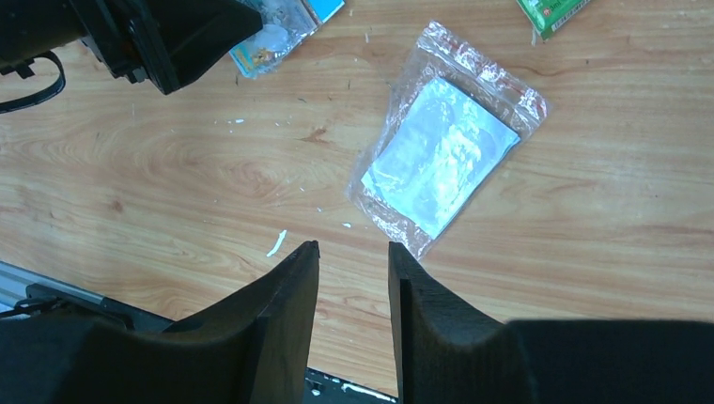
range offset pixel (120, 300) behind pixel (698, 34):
0.271 metres.
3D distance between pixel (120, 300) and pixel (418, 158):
0.394 metres.
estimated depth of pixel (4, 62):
0.203 metres.
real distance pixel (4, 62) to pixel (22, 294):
0.501 metres.
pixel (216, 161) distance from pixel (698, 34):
0.337 metres.
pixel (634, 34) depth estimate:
0.205 metres.
